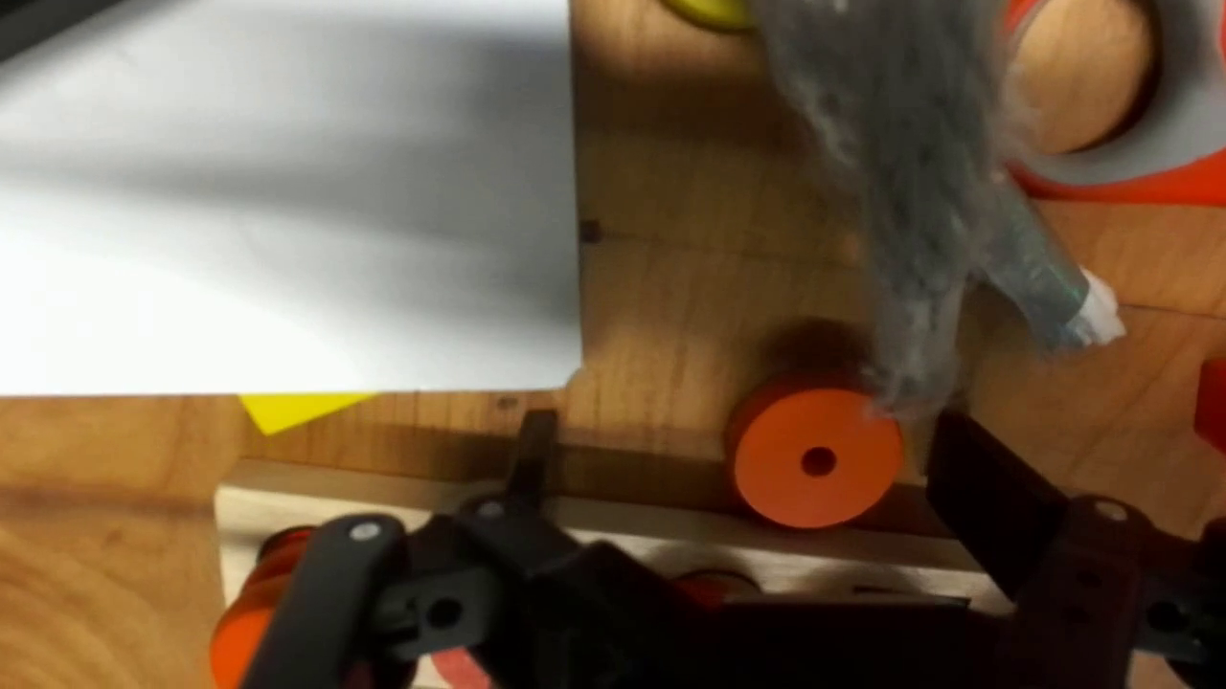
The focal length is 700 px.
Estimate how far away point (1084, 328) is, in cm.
12.7
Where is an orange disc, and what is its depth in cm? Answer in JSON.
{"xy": [782, 478], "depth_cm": 14.7}
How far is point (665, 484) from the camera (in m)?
0.160
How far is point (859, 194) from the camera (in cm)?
10.5
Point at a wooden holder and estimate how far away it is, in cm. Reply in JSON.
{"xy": [652, 532], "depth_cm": 15.4}
